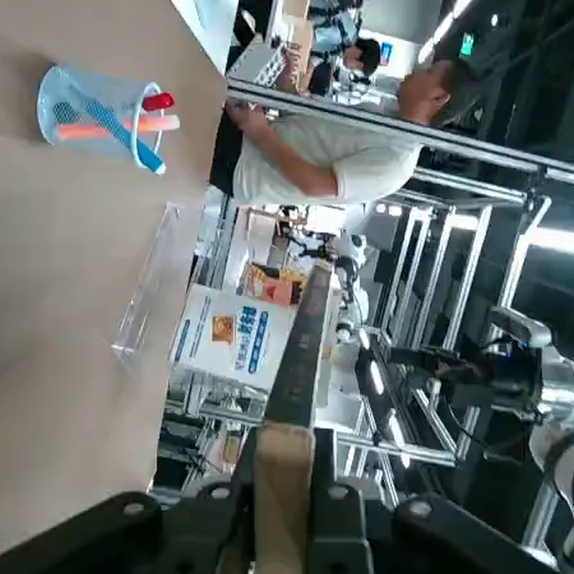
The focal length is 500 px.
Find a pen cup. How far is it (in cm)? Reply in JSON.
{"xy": [75, 95], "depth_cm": 50.1}
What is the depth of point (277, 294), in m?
1.070
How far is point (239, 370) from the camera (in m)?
0.964
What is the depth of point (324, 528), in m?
0.095
